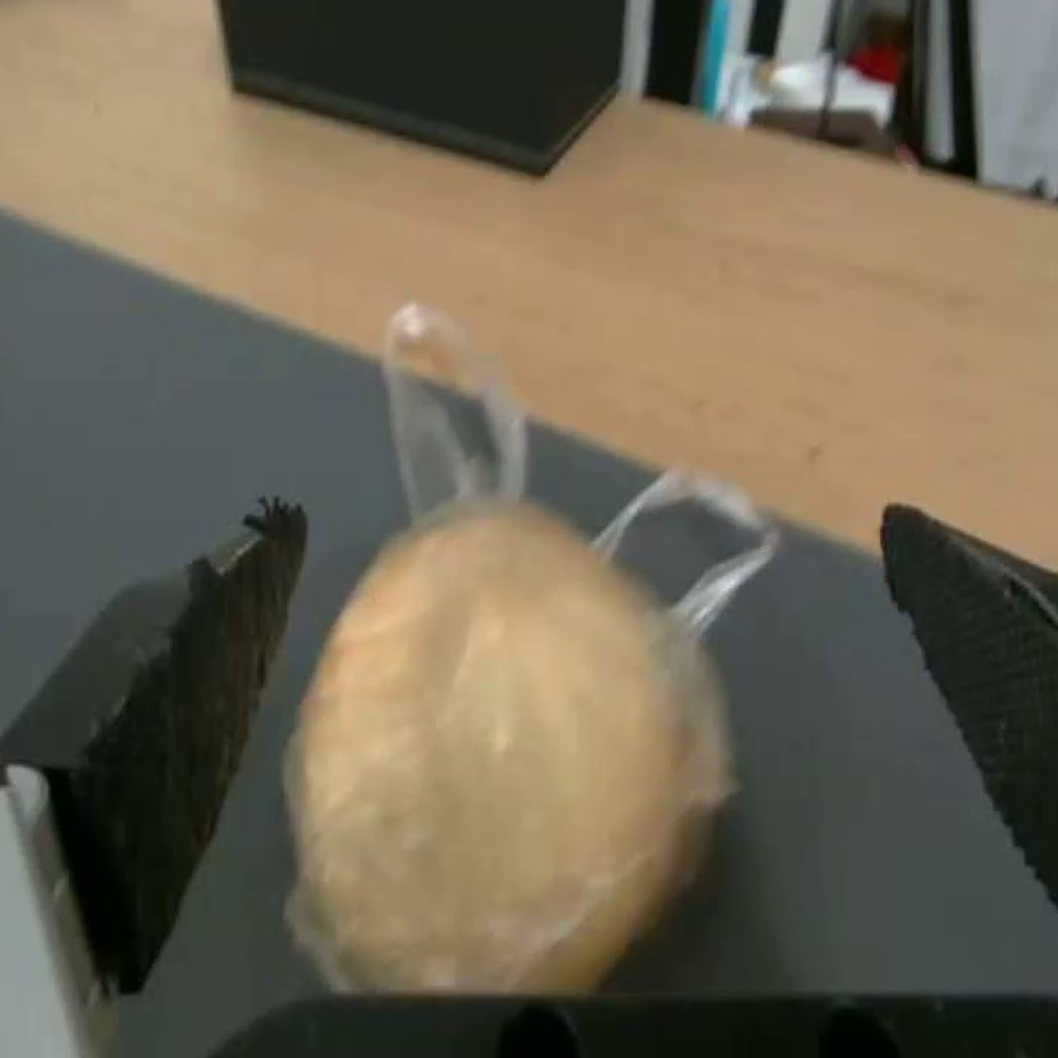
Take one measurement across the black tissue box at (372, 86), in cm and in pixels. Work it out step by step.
Physical size ≈ 20.7 cm
Opposite edges: (234, 86), (616, 86)
Apparent size = 616 − 234 = 382 px
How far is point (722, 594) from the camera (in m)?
0.186
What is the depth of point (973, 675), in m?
0.104
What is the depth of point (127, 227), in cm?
29.1
